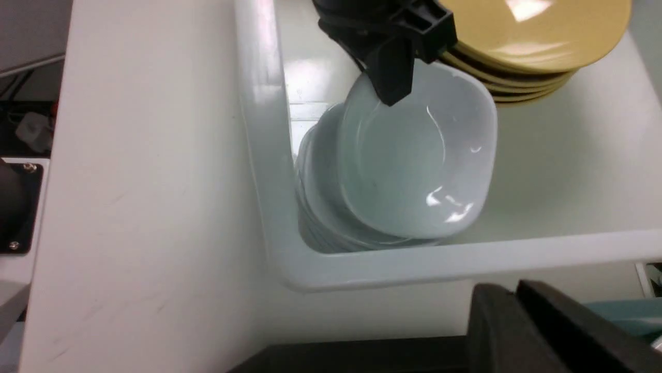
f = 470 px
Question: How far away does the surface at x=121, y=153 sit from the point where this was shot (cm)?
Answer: approximately 42.6 centimeters

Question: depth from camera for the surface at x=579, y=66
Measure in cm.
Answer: approximately 38.4 centimeters

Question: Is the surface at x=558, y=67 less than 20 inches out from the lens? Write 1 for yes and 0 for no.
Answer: 1

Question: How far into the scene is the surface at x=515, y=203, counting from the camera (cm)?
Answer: approximately 46.8 centimeters

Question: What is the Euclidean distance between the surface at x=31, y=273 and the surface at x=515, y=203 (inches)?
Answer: approximately 17.2 inches

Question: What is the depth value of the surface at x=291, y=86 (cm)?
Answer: approximately 47.9 centimeters

